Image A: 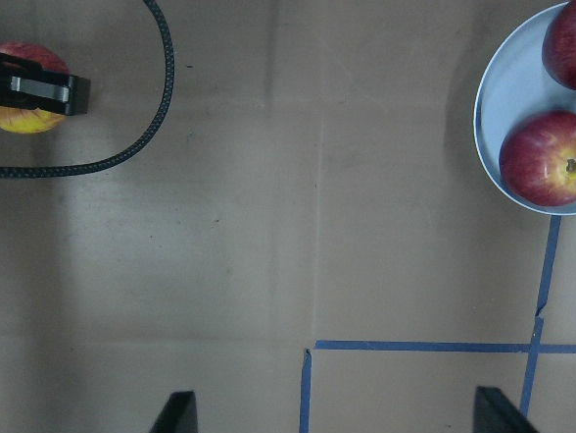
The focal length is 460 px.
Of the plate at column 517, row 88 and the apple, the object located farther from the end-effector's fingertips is the plate.
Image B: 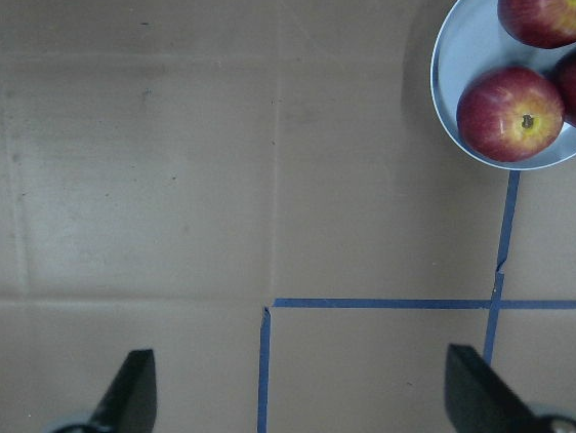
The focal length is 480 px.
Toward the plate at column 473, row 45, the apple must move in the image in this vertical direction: up.
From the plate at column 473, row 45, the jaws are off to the left as seen in the photo.
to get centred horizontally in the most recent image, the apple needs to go left.
